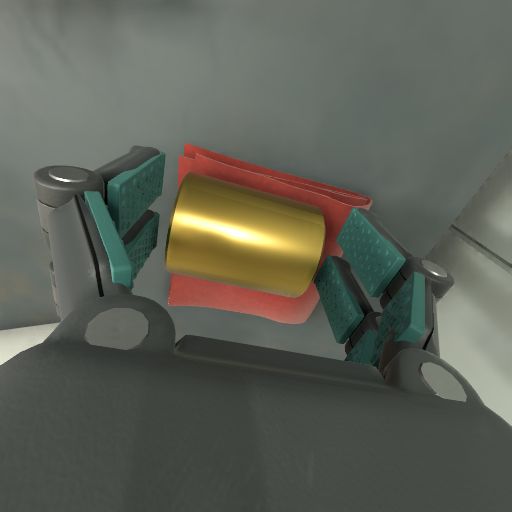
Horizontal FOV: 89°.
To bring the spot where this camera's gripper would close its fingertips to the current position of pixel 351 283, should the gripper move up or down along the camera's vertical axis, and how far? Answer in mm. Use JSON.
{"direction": "down", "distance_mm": 24}

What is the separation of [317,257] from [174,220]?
0.075m

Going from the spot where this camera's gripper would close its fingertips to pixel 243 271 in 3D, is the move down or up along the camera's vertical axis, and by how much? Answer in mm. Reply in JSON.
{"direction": "down", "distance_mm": 19}

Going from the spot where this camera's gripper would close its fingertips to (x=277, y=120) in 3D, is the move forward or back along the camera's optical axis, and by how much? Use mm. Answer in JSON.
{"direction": "forward", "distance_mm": 25}

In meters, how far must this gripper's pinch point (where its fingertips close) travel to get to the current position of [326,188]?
0.078

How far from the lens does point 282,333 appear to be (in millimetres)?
260

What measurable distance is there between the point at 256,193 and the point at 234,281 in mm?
50

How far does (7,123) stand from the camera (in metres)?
0.150

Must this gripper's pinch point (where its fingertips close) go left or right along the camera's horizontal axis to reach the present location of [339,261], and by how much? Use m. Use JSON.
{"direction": "right", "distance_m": 0.048}

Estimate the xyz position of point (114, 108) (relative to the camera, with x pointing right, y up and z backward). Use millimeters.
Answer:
(-81, 84, -148)

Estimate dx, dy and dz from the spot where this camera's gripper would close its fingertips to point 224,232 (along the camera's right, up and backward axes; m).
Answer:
(-0.013, 0.001, 0.001)

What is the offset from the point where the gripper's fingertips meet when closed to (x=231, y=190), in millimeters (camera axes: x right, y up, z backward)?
(-11, 24, -8)

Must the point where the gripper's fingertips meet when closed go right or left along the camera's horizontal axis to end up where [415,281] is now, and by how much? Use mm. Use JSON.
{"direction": "right", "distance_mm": 52}

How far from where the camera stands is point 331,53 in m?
0.137

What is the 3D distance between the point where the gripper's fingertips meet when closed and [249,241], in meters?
0.004

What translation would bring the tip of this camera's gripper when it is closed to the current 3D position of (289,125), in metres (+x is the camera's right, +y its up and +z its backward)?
(0.023, 0.068, -0.027)

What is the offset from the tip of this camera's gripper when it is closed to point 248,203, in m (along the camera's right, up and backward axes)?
(-0.002, 0.017, -0.006)

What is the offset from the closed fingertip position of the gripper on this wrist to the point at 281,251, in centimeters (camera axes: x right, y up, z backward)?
(1.6, -0.8, -0.5)

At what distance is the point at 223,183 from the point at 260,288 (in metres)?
0.062

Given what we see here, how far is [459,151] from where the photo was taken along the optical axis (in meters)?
0.167
